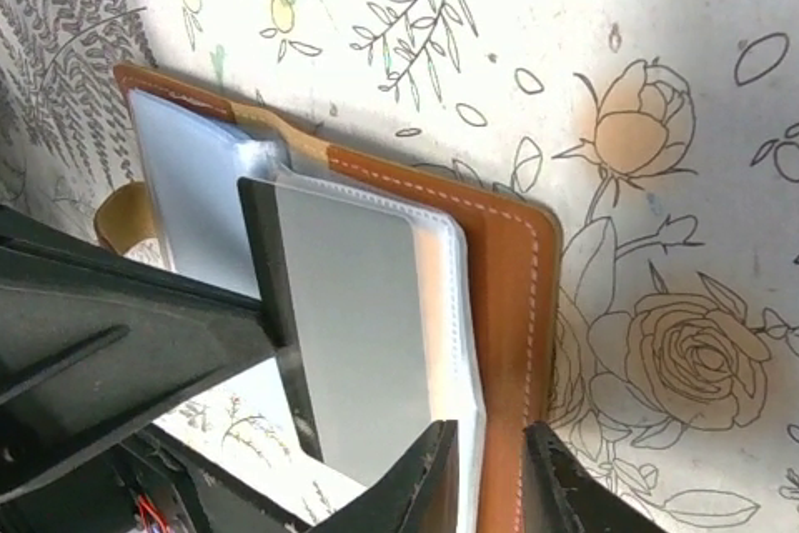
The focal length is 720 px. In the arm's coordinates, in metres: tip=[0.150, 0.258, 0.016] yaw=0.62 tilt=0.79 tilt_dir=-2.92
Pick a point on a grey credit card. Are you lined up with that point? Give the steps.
Grey credit card: at (353, 323)
Where the gripper would land if lowered vertically: (511, 420)
Offset right in the image ≈ -0.042 m
Offset up in the image ≈ 0.010 m
Image right, in the arm's axes = (cos(yaw), sin(yaw)) = (cos(0.62), sin(0.62)) = (0.814, 0.581)
Image up, in the arm's axes = (-sin(yaw), cos(yaw)) = (-0.581, 0.814)
Move = offset right × image right + offset up × image up = -0.042 × (0.814, 0.581) + 0.010 × (-0.581, 0.814) = (-0.040, -0.016) m
Goal = tip + move = (0.150, 0.258) + (-0.040, -0.016) = (0.110, 0.242) m
Length of the move = √((-0.040)² + (-0.016)²) = 0.043 m
Lined up (within 0.02 m)? 0.043 ≥ 0.02, so no
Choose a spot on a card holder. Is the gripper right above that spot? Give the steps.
Card holder: at (515, 290)
Where the gripper would land if lowered vertically: (511, 420)
Offset right in the image ≈ 0.000 m
Offset up in the image ≈ 0.031 m
Image right, in the arm's axes = (cos(yaw), sin(yaw)) = (cos(0.62), sin(0.62)) = (0.814, 0.581)
Image up, in the arm's axes = (-sin(yaw), cos(yaw)) = (-0.581, 0.814)
Move = offset right × image right + offset up × image up = 0.000 × (0.814, 0.581) + 0.031 × (-0.581, 0.814) = (-0.018, 0.025) m
Goal = tip + move = (0.150, 0.258) + (-0.018, 0.025) = (0.132, 0.283) m
Length of the move = √((-0.018)² + 0.025²) = 0.031 m
Lined up (within 0.02 m)? 0.031 ≥ 0.02, so no
